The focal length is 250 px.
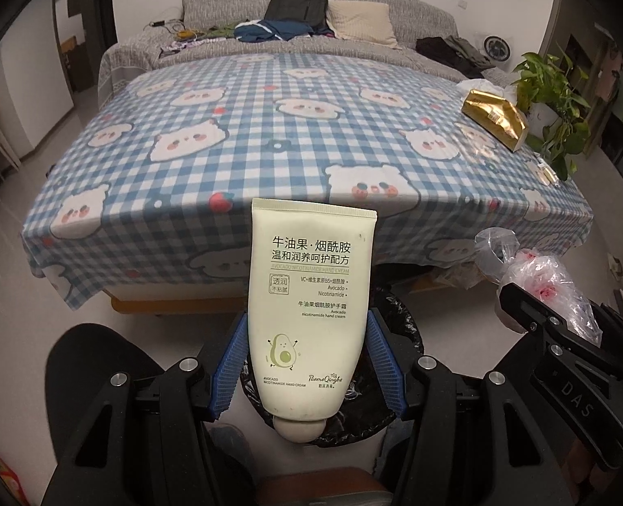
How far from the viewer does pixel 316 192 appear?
0.230 meters

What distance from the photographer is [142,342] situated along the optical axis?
0.540 metres

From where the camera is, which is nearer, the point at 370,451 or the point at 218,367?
the point at 218,367

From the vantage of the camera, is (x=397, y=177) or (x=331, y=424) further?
(x=331, y=424)

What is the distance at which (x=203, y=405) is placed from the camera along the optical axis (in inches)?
2.23

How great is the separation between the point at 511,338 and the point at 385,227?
781 mm

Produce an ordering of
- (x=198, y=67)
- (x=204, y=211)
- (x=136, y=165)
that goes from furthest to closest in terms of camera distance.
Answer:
(x=198, y=67), (x=136, y=165), (x=204, y=211)

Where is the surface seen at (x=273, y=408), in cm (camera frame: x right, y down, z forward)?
(-1.7, 7.2, 9.9)

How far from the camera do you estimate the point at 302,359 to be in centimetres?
10.0

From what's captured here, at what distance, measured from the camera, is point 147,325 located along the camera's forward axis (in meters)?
0.568

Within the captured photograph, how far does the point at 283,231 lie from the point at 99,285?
1.281ft

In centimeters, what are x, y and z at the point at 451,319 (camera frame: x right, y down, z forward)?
(42.9, 20.1, 66.2)

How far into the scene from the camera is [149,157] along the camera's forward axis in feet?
0.806

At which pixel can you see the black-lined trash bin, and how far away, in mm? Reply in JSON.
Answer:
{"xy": [405, 320], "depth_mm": 379}

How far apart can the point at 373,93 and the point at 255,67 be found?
0.892 feet

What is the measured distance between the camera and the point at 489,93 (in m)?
0.369

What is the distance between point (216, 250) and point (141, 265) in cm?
11.3

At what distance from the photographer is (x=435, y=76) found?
61.1cm
